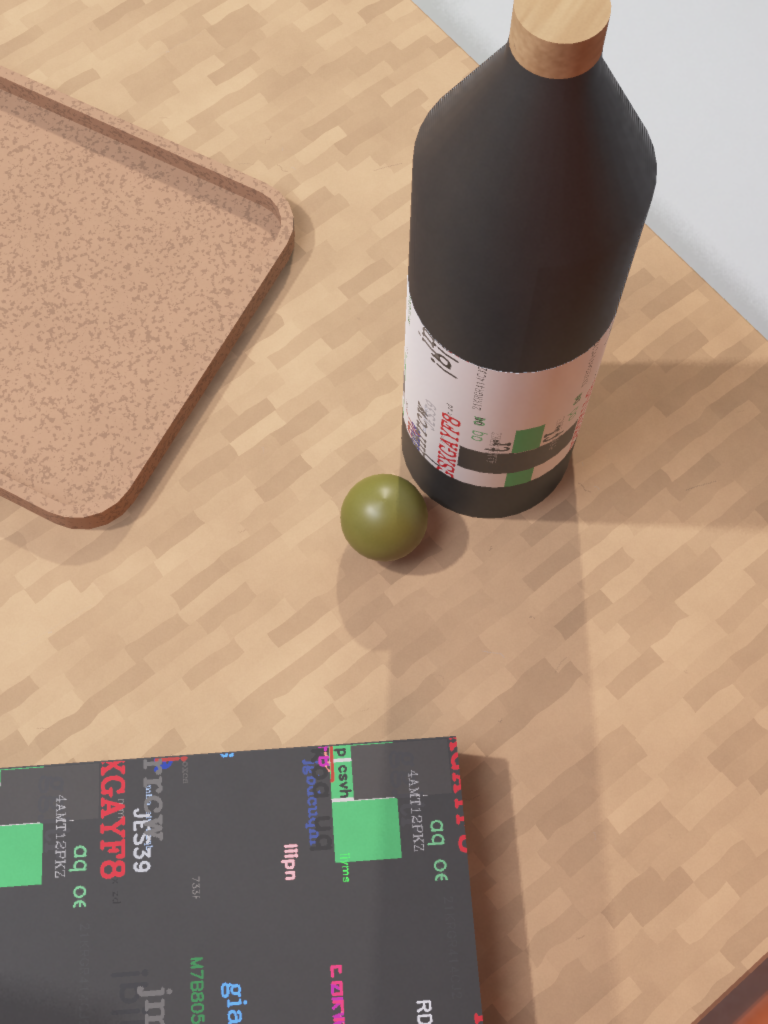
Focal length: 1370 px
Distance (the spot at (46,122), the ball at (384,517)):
13 inches
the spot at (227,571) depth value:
27 inches
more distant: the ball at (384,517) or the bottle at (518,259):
the ball
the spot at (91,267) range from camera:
29 inches
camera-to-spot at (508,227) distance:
18 inches
